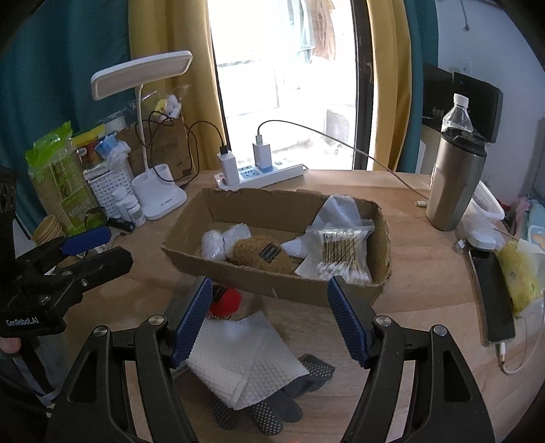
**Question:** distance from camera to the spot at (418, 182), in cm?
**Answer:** Maybe 39.3cm.

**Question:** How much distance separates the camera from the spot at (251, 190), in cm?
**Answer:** I'd say 29.5cm.

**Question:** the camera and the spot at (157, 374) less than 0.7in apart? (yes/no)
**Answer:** no

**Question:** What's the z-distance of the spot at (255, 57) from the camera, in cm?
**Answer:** Looks like 132.6cm.

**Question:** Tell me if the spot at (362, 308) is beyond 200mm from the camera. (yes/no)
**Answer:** no

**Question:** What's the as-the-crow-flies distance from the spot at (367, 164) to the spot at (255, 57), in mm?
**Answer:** Straight line: 1230mm.

